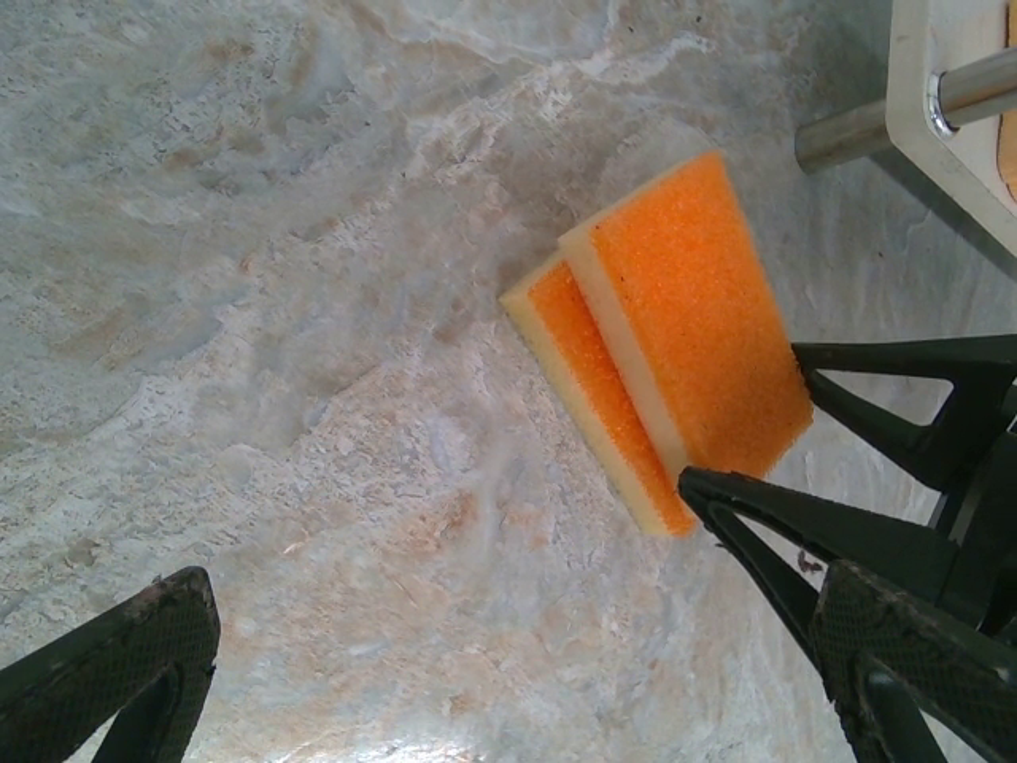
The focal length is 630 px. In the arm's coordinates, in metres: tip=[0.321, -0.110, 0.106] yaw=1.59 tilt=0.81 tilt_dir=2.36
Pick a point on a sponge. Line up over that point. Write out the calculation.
Sponge: pixel (669, 274)
Spot straight below the gripper: (303, 516)
Offset right in the picture ~ 0.106 m
Offset up in the picture ~ 0.074 m
Picture right, in the arm's axes = (cos(yaw), sin(yaw)) = (cos(1.59), sin(1.59)) = (-0.019, 1.000)
Picture up, in the arm's axes = (-sin(yaw), cos(yaw)) = (-1.000, -0.019)
Move = offset right * picture right + offset up * picture up = 0.106 * (-0.019, 1.000) + 0.074 * (-1.000, -0.019) = (-0.076, 0.105) m
New position = tip + move = (0.321, -0.110) + (-0.076, 0.105) = (0.245, -0.005) m
Distance to move = sqrt((-0.076)**2 + 0.105**2) = 0.130 m
Lined up to begin with (within 0.02 m)? 0.130 >= 0.02, so no
